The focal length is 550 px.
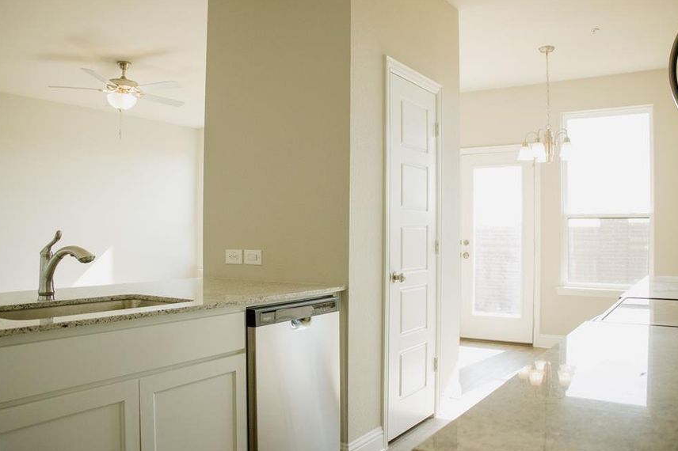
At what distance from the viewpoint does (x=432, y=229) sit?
12.3 feet

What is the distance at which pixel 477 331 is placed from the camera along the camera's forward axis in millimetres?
6346

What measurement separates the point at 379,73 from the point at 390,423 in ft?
6.70

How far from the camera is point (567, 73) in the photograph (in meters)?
5.64

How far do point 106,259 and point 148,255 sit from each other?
0.69 meters

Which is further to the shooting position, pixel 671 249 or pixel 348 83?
pixel 671 249

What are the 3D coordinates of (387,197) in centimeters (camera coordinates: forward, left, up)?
(320, -28, 16)

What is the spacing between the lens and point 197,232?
8.66 meters

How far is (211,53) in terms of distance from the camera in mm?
3394

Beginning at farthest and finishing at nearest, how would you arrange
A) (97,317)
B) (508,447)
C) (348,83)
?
(348,83) > (97,317) > (508,447)

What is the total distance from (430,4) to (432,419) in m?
2.84

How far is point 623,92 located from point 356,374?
4.43 meters

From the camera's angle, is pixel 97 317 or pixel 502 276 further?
pixel 502 276

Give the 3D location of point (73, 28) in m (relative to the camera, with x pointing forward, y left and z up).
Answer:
(4.37, 2.13, 1.58)

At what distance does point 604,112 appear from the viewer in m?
5.73

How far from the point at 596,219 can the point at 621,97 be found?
1.26m

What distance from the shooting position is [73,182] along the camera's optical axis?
6.94m

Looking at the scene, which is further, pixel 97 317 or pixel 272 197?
pixel 272 197

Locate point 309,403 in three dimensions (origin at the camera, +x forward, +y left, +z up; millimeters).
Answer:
(2604, 141, -848)

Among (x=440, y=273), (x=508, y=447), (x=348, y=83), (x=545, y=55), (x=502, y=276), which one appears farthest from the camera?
(x=502, y=276)

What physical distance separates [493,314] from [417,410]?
9.83 ft

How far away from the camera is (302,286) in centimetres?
291

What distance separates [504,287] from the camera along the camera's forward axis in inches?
245
